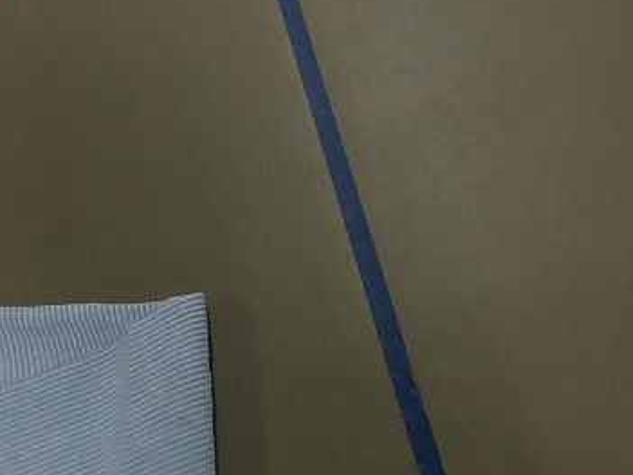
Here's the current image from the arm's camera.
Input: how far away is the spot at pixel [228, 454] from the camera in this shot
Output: Approx. 352 mm
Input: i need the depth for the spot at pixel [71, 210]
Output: Approx. 403 mm
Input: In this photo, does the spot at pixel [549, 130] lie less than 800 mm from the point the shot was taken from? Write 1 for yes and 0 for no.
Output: 1
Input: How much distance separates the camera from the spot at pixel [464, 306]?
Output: Approx. 360 mm
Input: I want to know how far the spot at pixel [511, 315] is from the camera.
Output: Approx. 356 mm
